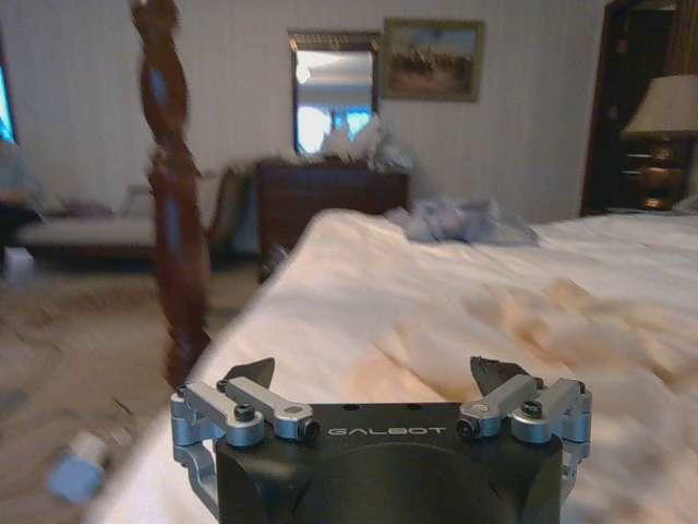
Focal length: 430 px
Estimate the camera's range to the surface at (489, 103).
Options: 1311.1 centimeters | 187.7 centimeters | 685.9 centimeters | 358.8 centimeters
358.8 centimeters
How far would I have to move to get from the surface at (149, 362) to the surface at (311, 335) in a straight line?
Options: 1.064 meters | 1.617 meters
1.617 meters
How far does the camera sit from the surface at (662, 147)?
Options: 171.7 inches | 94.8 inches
94.8 inches
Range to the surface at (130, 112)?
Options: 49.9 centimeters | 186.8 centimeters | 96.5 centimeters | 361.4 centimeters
361.4 centimeters
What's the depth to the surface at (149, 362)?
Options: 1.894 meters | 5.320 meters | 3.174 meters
1.894 meters
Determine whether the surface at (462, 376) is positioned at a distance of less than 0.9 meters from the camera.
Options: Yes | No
Yes
